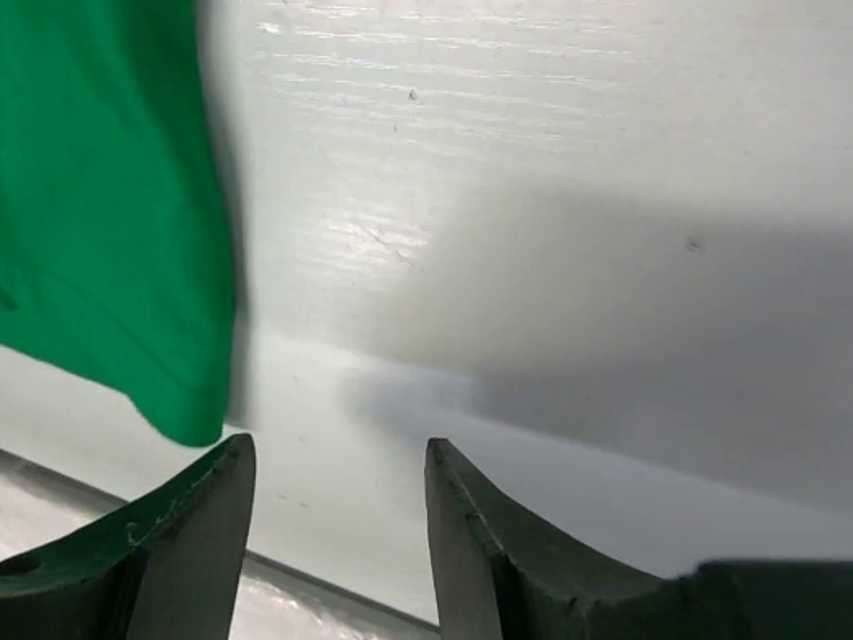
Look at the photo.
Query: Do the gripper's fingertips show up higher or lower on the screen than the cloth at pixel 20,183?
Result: lower
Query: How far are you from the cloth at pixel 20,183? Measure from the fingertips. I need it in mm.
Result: 113
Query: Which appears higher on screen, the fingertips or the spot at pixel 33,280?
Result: the spot at pixel 33,280
